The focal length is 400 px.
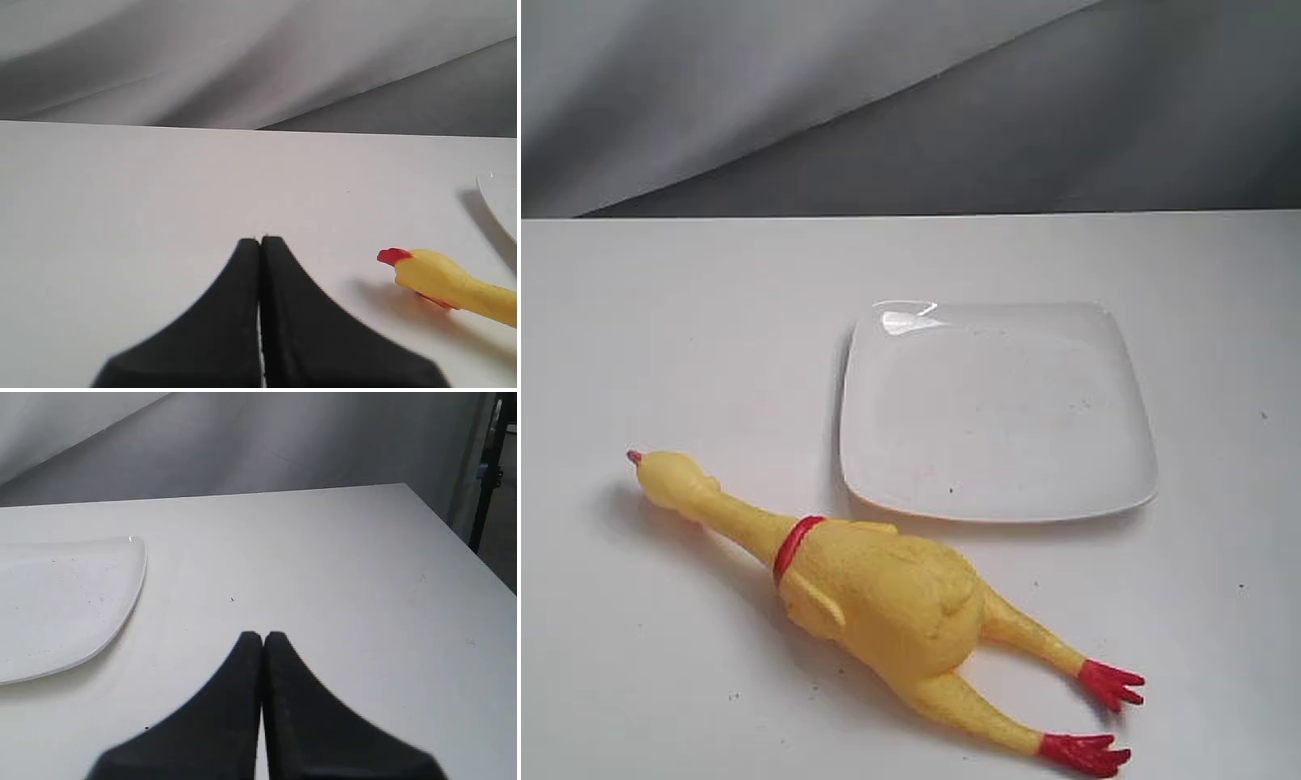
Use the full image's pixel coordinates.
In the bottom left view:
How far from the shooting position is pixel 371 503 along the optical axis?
0.623m

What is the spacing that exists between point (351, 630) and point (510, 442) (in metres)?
0.678

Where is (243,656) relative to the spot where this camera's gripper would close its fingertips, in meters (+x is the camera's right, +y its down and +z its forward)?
(-0.005, -0.013, -0.022)

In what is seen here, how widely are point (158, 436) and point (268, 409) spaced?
0.241 metres

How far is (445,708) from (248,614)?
7.63 inches

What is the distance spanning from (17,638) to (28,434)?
60.2 cm

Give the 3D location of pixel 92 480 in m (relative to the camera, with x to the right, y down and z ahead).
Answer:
(-0.366, -0.200, 0.895)

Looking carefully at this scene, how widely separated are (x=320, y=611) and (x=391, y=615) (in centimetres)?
7.1

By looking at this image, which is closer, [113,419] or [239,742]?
[239,742]

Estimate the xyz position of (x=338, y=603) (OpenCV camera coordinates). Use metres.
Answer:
(0.086, 0.035, 0.423)

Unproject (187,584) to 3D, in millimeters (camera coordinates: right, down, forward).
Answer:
(-81, 16, 458)

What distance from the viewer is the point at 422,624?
0.394m

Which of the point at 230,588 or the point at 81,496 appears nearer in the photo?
the point at 230,588

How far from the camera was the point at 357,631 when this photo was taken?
388 millimetres

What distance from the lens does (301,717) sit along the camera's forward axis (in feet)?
0.232

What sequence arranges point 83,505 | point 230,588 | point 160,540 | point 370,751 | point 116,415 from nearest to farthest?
point 370,751
point 230,588
point 160,540
point 83,505
point 116,415

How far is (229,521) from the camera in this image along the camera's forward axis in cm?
58.3

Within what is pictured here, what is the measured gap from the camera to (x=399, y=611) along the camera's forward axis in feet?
1.348

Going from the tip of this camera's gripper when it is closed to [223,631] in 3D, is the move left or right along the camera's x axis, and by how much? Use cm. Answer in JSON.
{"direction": "left", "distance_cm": 3.5}

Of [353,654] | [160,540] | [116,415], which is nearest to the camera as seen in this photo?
[353,654]

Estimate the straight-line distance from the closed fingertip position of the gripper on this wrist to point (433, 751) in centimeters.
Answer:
22.7

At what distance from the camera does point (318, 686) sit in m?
0.085

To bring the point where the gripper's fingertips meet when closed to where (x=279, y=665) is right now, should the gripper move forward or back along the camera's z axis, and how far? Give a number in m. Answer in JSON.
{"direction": "back", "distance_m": 0.027}

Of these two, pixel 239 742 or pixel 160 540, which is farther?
pixel 160 540

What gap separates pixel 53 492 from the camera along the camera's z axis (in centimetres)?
90.2

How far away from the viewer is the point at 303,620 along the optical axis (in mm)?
403

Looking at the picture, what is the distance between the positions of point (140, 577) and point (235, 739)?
42.4 centimetres
